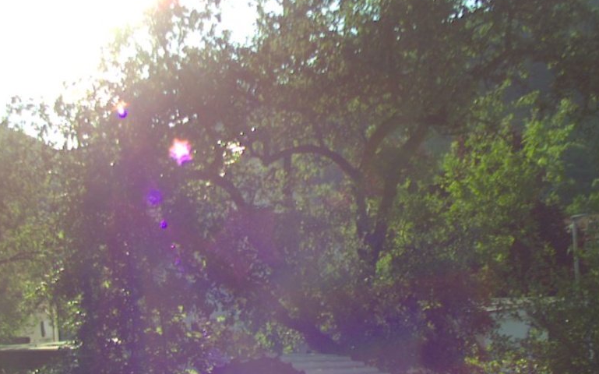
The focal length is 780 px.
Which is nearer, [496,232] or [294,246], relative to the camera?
[294,246]

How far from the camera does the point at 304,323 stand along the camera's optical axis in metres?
11.4

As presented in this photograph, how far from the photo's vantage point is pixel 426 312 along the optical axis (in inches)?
450

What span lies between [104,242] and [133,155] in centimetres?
104

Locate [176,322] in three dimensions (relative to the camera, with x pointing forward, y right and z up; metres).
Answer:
(9.93, -1.60, -1.71)

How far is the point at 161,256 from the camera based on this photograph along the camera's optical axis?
29.3 ft

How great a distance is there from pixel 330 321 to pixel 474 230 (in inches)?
94.1

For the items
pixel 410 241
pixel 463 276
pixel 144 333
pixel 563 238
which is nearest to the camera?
pixel 144 333

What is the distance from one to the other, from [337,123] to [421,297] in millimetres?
2781

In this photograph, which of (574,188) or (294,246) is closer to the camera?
(574,188)

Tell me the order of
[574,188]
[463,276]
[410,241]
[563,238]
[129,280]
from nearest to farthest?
[574,188]
[129,280]
[463,276]
[410,241]
[563,238]

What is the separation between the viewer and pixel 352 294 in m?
11.1

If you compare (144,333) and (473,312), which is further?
(473,312)

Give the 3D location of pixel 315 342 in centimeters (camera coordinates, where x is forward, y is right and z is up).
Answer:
(1257, 26, -245)

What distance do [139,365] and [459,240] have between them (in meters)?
5.90

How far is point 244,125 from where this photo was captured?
10.1 meters

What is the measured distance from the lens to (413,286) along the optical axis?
1098cm

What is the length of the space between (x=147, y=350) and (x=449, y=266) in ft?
14.3

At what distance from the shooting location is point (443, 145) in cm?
1243

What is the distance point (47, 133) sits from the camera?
11.7m

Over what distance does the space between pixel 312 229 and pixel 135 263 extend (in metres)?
2.15

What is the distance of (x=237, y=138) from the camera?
34.2 ft

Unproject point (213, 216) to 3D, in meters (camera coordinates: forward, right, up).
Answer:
(10.24, -1.14, -0.37)
